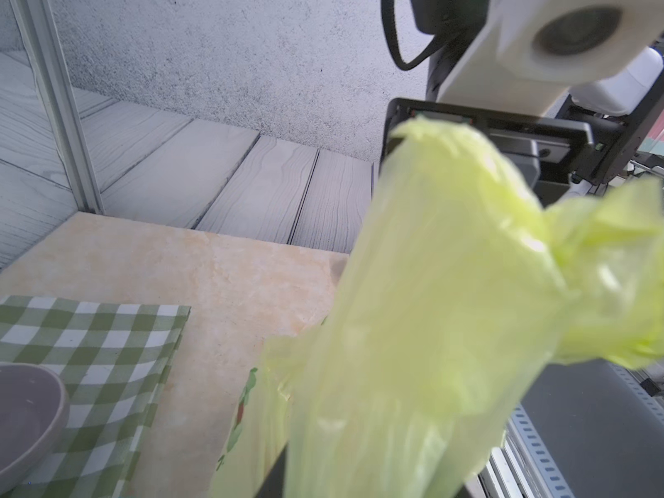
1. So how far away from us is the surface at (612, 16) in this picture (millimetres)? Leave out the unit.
63
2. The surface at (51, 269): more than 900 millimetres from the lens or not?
No
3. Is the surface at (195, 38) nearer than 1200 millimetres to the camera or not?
Yes
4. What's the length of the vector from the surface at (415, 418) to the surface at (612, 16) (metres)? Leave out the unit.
0.099
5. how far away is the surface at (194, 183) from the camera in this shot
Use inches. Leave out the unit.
25.1
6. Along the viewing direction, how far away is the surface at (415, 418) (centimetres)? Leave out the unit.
6.0
